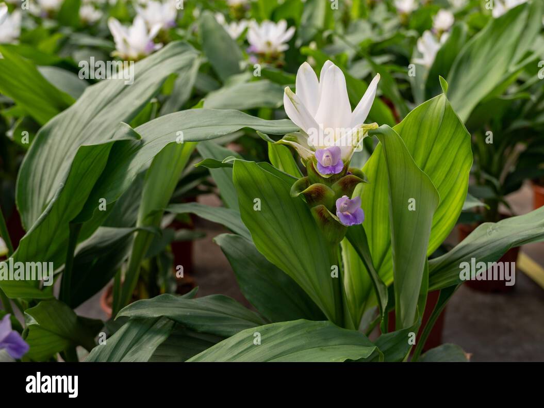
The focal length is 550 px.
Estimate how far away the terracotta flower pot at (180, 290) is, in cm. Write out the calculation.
Endpoints: (99, 304), (193, 278)
True span ≈ 28.6 cm
Apparent span = √((193 − 99)² + (304 − 278)²) = 98 px
Distance = focal length × true span ÷ apparent span = 550 × 28.6 ÷ 98 = 160.5 cm
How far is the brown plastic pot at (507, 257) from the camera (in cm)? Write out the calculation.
Endpoints: (472, 224), (472, 290)
True span ≈ 24.4 cm
Apparent span = 290 − 224 = 66 px
Distance = focal length × true span ÷ apparent span = 550 × 24.4 ÷ 66 = 203.3 cm
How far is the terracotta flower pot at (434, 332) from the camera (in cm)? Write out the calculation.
Endpoints: (428, 292), (428, 350)
True span ≈ 16.9 cm
Apparent span = 350 − 292 = 58 px
Distance = focal length × true span ÷ apparent span = 550 × 16.9 ÷ 58 = 160.3 cm
